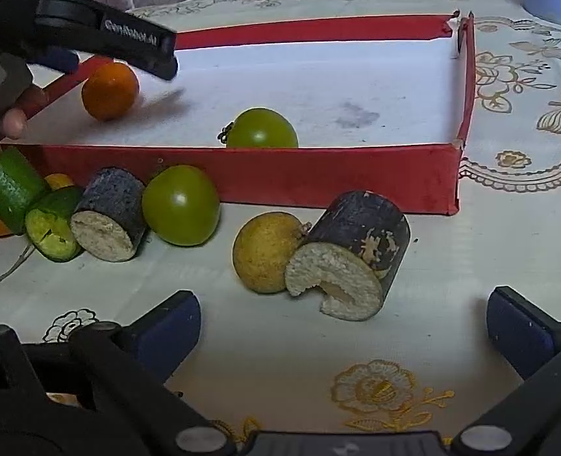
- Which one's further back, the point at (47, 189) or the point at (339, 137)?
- It would be the point at (339, 137).
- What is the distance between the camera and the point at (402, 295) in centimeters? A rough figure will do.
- 17 cm.
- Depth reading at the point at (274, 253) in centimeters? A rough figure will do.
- Its depth is about 17 cm.
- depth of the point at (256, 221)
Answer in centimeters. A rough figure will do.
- Roughly 18 cm.
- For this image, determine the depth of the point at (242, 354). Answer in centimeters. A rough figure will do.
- Around 17 cm.
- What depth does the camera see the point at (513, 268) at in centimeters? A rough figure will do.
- It's roughly 17 cm from the lens.
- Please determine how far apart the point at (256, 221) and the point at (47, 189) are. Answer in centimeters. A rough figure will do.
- Straight line: 12 cm.
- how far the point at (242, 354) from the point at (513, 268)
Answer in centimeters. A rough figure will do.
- approx 11 cm
